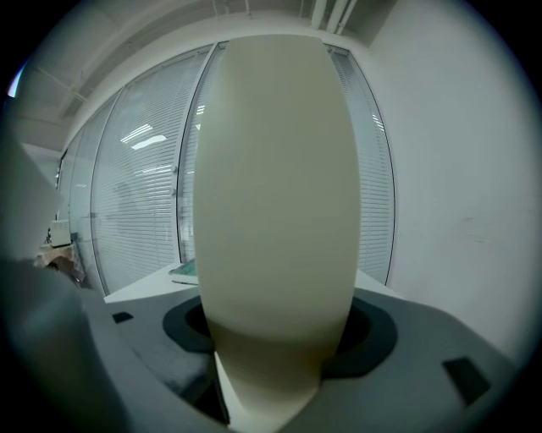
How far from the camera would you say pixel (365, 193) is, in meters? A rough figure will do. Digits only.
0.52
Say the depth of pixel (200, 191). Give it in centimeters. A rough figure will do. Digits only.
6
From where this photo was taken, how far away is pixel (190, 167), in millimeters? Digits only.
521
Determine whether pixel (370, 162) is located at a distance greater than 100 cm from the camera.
No
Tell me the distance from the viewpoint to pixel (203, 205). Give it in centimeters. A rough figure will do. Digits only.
6
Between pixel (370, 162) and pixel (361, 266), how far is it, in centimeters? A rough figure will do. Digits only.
51
